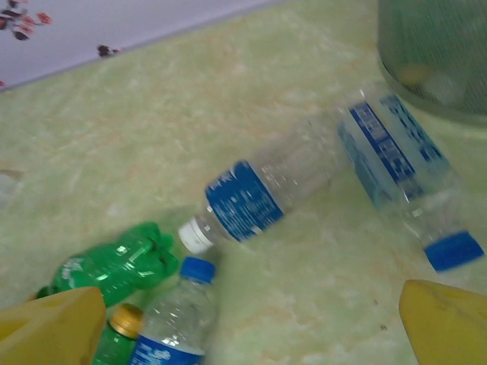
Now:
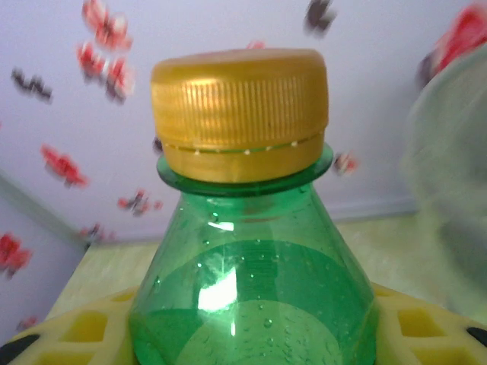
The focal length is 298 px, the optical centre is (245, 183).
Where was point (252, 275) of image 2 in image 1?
moved
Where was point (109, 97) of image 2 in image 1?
out of view
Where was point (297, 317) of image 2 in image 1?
moved
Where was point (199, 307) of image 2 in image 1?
moved
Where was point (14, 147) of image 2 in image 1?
out of view
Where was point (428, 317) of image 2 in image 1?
on the gripper
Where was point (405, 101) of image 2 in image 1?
out of view
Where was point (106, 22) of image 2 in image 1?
out of view
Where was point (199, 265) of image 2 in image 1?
moved
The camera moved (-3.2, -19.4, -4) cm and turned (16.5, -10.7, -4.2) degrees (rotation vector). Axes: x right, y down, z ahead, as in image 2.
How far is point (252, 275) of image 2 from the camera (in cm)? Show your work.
In image 1: it moved, so can't triangulate
Estimated depth ≈ 5.8 cm
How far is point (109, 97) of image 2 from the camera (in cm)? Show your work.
In image 1: out of view, so can't triangulate
Estimated depth ≈ 47.9 cm
